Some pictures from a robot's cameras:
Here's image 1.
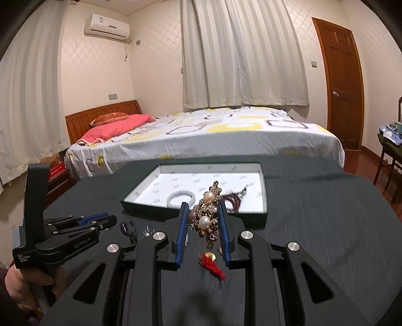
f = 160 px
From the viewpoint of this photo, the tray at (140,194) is 0.410 m away.
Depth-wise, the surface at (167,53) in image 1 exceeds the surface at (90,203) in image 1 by 1.378 m.
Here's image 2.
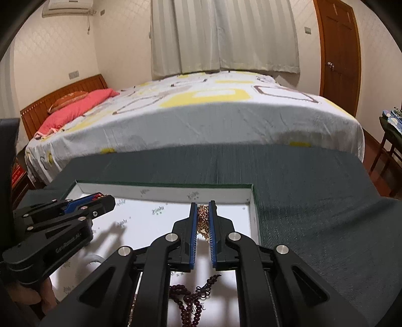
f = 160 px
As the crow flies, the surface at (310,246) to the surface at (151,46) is 2.060 m.
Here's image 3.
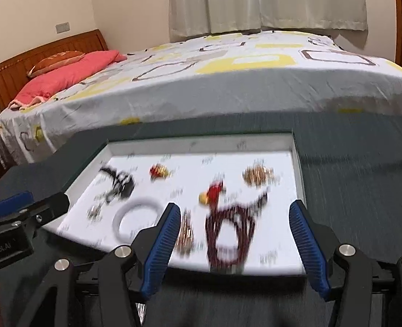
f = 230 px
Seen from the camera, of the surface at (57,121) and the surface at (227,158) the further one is the surface at (57,121).
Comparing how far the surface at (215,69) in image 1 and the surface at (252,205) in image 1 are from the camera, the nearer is the surface at (252,205) in image 1.
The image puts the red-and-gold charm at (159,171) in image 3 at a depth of 0.336 m.
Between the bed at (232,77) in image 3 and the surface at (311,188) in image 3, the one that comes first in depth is the surface at (311,188) in image 3.
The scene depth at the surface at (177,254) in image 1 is 0.066 m.
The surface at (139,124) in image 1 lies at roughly 1.572 m from the camera.
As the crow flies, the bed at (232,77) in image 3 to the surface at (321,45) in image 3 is 0.664 m.
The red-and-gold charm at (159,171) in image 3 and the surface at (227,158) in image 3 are 0.104 m apart.
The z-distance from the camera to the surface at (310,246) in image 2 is 0.130 m.
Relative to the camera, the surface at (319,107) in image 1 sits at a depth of 1.544 m.
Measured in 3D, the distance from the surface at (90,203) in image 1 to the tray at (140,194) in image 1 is 0.197 m.
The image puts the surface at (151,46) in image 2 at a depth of 1.304 m.
